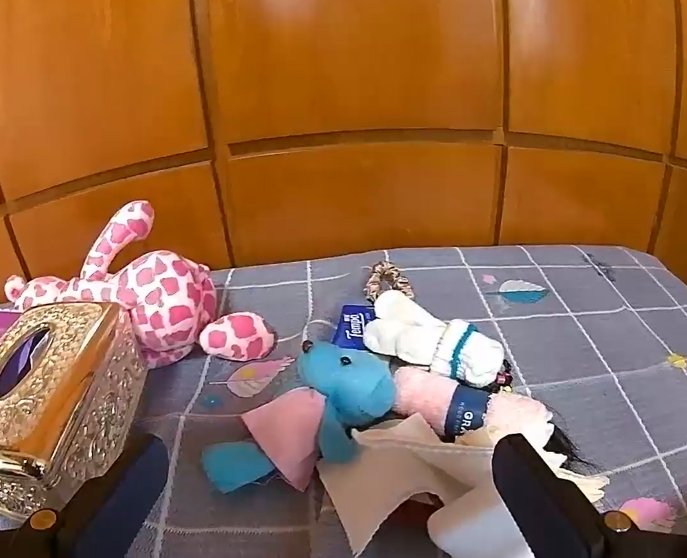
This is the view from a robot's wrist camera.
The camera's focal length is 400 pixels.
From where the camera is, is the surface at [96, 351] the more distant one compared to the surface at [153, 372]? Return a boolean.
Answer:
false
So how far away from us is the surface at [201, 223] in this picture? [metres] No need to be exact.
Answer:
approximately 0.53 m
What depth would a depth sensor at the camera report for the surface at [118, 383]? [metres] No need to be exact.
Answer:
approximately 0.26 m
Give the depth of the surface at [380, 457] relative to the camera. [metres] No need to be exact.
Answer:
approximately 0.23 m
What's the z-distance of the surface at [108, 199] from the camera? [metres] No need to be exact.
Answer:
approximately 0.49 m
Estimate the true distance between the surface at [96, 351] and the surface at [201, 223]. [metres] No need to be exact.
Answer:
approximately 0.32 m
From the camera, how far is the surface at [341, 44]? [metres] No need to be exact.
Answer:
approximately 0.43 m
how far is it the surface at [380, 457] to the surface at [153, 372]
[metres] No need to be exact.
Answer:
approximately 0.25 m
